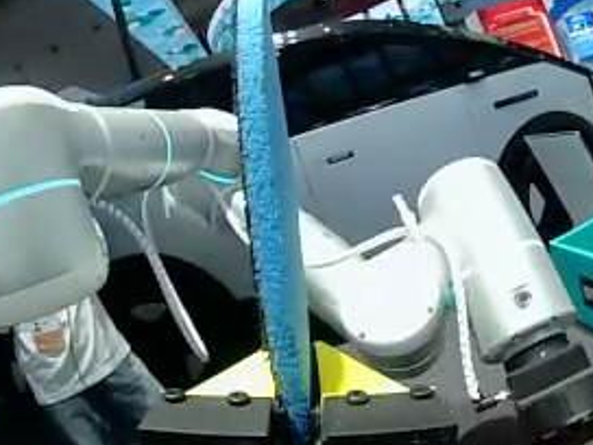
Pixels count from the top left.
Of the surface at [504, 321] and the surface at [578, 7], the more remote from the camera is the surface at [578, 7].
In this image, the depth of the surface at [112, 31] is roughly 6.12 m.
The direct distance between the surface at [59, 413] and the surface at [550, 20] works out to 7.55 m.
